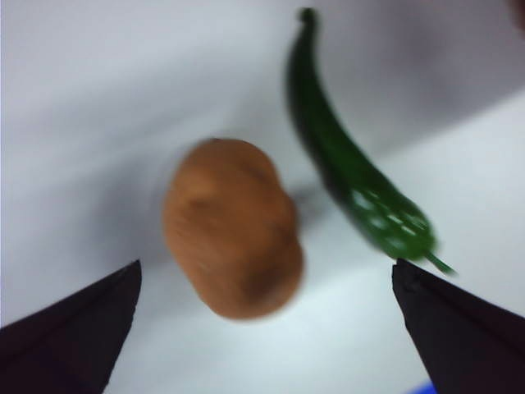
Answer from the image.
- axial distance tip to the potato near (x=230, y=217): 3.2 centimeters.
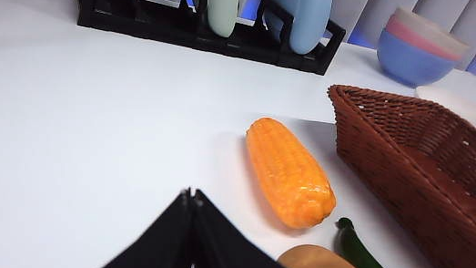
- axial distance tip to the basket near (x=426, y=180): 17.1 centimeters.
